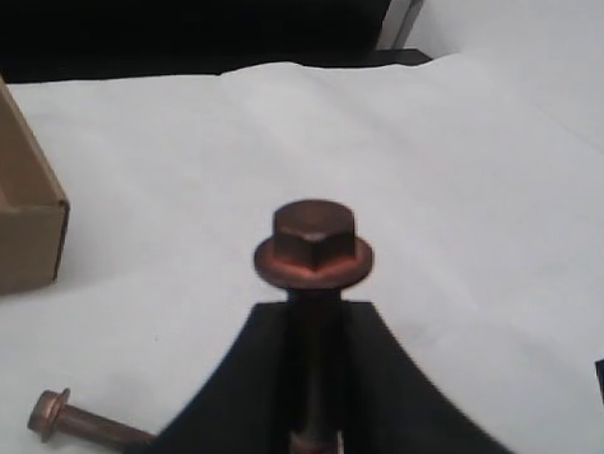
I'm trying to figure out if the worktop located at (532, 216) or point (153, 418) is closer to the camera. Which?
Point (153, 418).
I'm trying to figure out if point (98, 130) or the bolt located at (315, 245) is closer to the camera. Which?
The bolt located at (315, 245).
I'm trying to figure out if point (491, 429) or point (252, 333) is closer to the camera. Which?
Point (252, 333).
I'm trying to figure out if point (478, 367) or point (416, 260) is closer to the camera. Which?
Point (478, 367).
